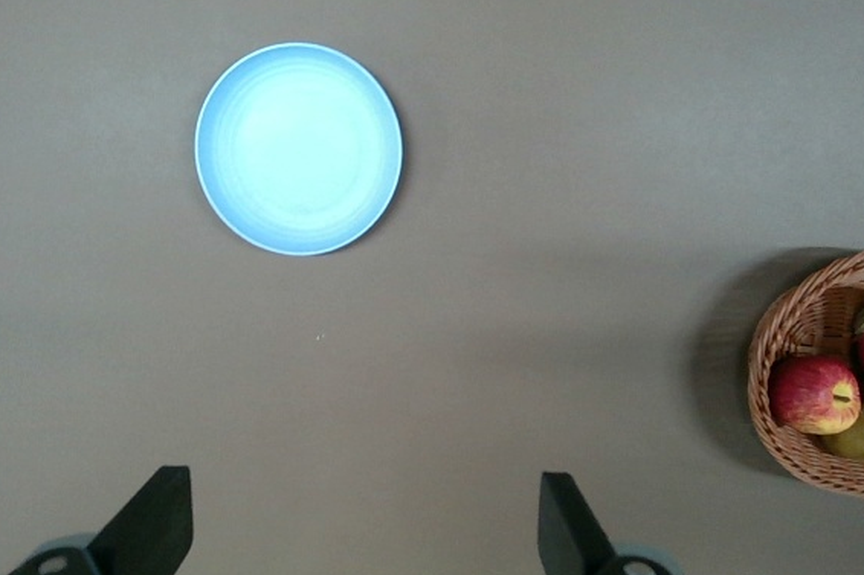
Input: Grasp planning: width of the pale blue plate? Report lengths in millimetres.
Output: 202 millimeters
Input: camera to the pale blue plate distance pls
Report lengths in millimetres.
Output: 581 millimeters
